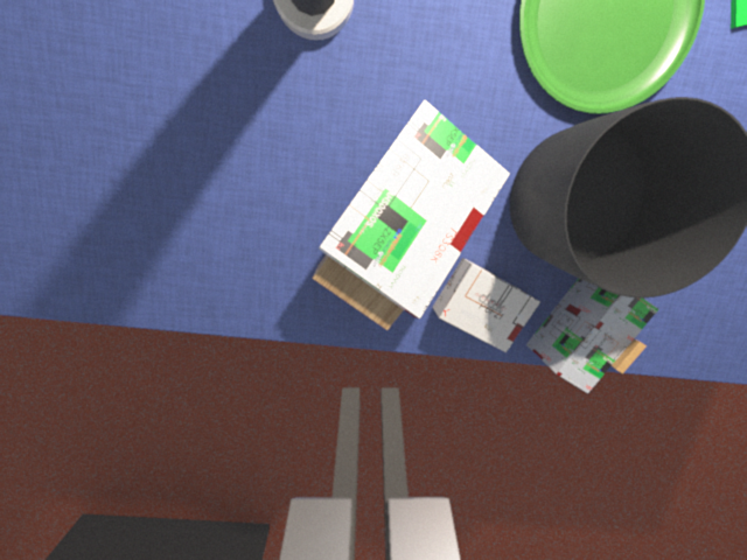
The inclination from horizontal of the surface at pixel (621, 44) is 0°.
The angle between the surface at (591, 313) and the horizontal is 90°.
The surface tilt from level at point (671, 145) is 88°.
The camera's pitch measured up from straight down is 15°.
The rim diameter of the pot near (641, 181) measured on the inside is 18.5 cm.
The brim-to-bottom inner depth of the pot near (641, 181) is 13.5 cm.
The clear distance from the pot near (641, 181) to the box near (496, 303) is 4.8 cm.
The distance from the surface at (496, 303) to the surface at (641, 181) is 25.0 cm.
